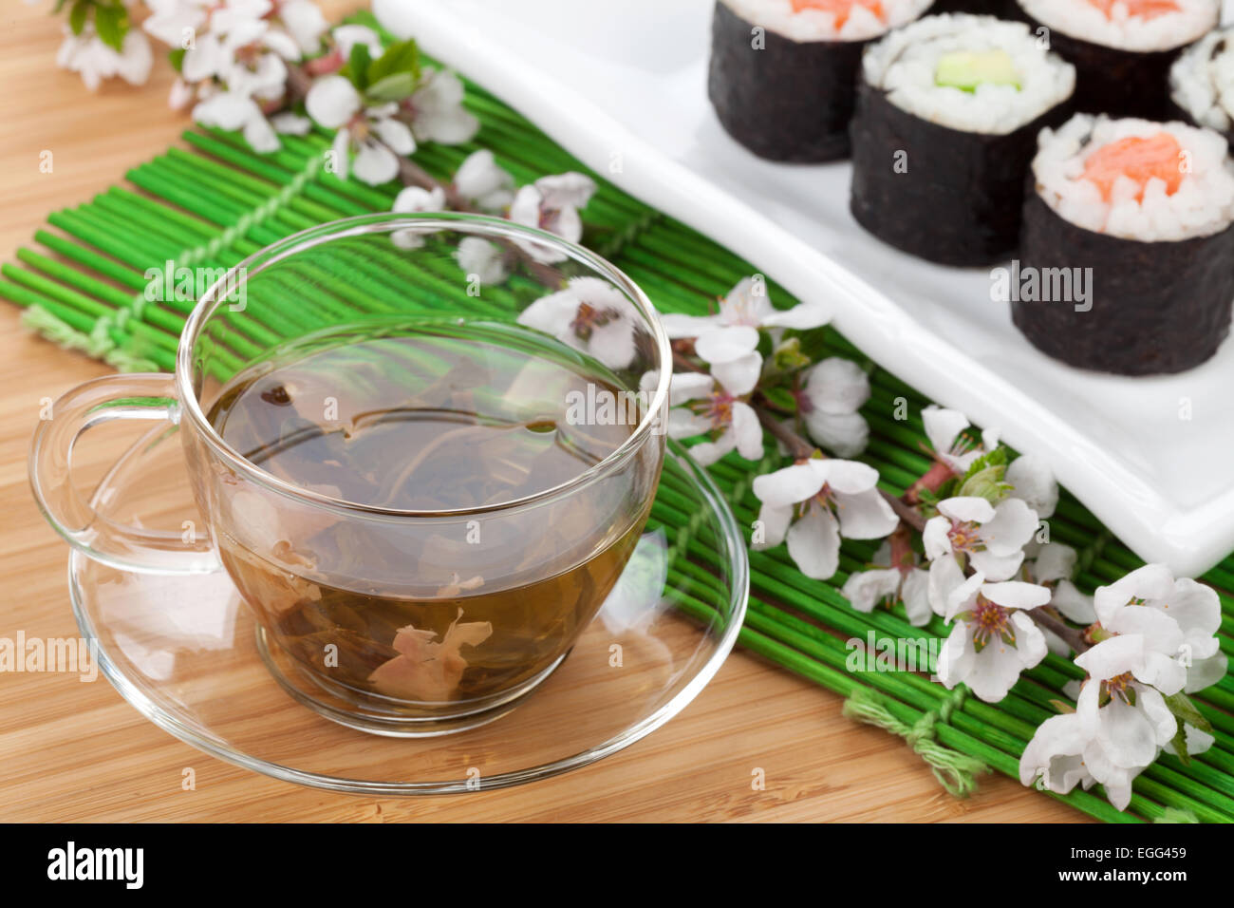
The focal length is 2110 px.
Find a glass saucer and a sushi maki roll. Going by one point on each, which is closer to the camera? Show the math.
Glass saucer: at (301, 745), depth ≈ 39.1 cm
Sushi maki roll: at (951, 135), depth ≈ 51.8 cm
Depths: 39.1 < 51.8
Closer to the camera: glass saucer
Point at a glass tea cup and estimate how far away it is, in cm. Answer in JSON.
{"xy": [401, 456], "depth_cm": 41.1}
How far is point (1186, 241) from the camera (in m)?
0.485
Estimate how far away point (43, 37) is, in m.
0.589
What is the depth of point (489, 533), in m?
0.375
